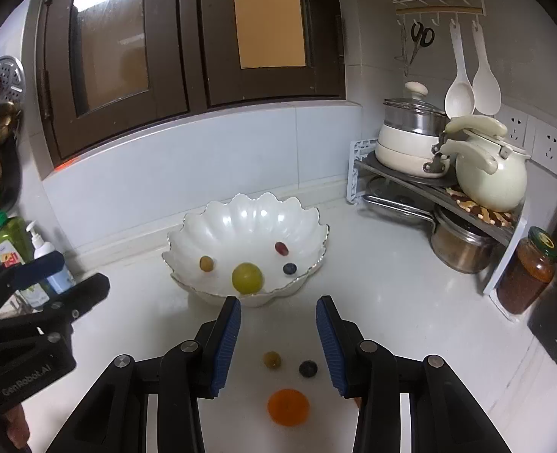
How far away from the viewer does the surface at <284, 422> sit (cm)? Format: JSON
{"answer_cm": 18.0}
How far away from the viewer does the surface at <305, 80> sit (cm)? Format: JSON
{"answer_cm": 50.2}
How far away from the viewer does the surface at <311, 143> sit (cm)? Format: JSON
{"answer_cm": 52.5}
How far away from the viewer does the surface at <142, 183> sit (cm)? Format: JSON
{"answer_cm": 42.3}
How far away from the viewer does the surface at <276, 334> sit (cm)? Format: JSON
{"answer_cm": 30.2}
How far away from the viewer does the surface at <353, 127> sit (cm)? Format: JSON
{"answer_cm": 54.1}
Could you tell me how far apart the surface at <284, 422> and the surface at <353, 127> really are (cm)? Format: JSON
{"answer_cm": 61.4}
